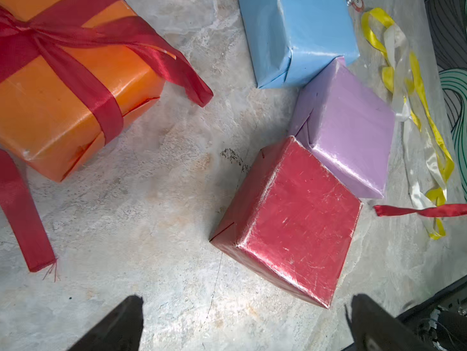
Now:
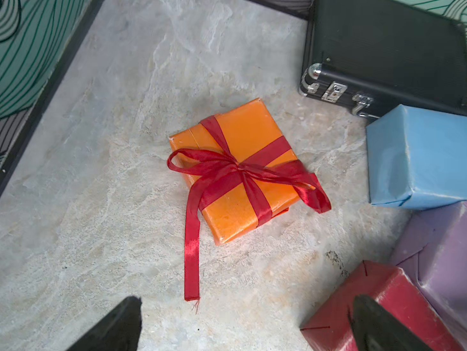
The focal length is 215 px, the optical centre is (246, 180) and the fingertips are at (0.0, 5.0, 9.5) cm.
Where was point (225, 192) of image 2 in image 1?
[7, 74]
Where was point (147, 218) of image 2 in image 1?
out of view
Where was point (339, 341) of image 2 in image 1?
[243, 230]
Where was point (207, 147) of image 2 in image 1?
out of view
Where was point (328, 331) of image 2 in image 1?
[233, 226]
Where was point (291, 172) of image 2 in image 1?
[129, 31]
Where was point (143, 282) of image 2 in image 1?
out of view
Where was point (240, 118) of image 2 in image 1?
out of view
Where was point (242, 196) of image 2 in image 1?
[48, 79]
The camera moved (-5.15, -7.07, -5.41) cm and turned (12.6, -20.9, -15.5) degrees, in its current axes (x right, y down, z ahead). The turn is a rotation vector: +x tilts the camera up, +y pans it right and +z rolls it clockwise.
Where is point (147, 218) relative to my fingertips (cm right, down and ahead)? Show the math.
Same point in image 1: out of view, so can't triangulate
Estimated depth ≈ 30.6 cm
Right of the camera ≈ -14.0 cm
Down from the camera ≈ 5.1 cm
Offset = (right, down, depth) − fingertips = (-14.0, 5.1, 30.6) − (0.0, 5.0, 9.5) = (-14.0, 0.1, 21.1) cm
Between the fingers? no
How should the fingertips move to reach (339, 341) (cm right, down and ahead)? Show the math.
Same point in image 1: (243, 230)
Lens distortion: small, but non-square pixels can throw off triangulation
Estimated depth ≈ 23.2 cm
Right of the camera ≈ 10.1 cm
Down from the camera ≈ 16.3 cm
Offset = (right, down, depth) − fingertips = (10.1, 16.3, 23.2) − (0.0, 5.0, 9.5) = (10.1, 11.3, 13.7) cm
Between the fingers? no
